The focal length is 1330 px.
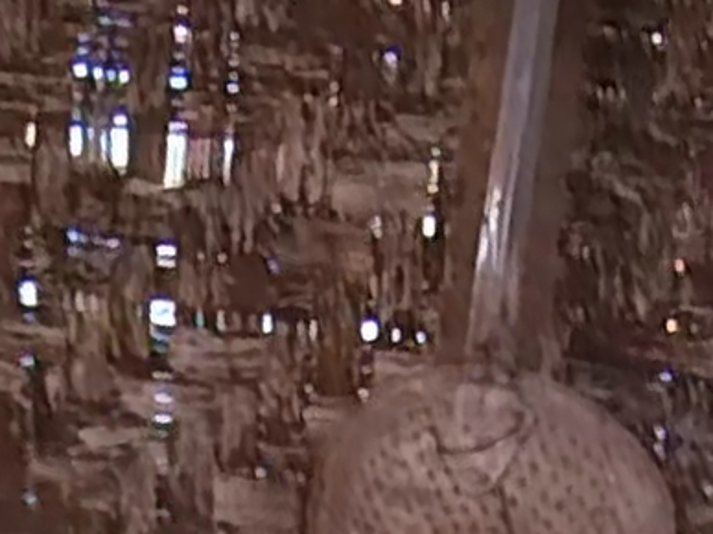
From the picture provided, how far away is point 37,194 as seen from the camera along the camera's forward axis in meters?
0.854

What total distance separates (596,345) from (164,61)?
0.317 meters

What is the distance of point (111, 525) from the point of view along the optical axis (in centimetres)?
89.9

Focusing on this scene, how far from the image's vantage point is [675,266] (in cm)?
80.7

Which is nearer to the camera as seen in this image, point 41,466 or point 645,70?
point 645,70

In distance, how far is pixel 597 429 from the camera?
631 millimetres

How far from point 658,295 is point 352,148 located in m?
0.210

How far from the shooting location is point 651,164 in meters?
0.799

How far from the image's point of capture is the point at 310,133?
819mm

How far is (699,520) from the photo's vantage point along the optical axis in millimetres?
834

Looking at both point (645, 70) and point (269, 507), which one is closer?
point (645, 70)

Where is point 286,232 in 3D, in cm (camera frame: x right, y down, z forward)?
(-4.3, -2.1, 83.2)

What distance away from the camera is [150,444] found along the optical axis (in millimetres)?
877

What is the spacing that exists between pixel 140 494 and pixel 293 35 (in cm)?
31.5

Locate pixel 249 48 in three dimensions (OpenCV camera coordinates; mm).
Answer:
(-64, -132, 816)

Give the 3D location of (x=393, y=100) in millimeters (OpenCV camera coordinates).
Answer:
(23, -101, 808)

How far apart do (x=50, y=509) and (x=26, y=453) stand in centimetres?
4.2

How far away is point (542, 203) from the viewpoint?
81.3 centimetres

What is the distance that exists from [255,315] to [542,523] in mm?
279

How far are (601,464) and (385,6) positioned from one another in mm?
320
